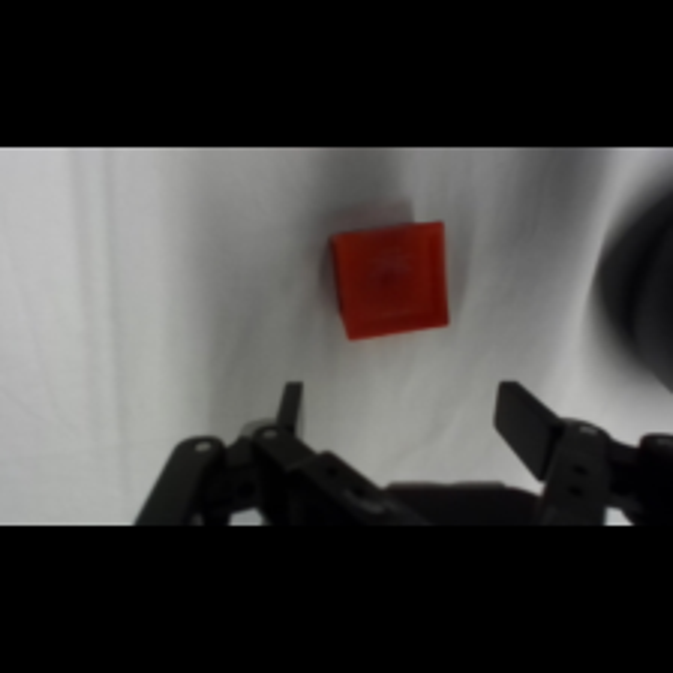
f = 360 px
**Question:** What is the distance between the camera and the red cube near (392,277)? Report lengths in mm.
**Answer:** Its depth is about 185 millimetres.

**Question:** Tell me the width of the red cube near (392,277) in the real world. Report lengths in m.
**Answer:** Roughly 0.057 metres.

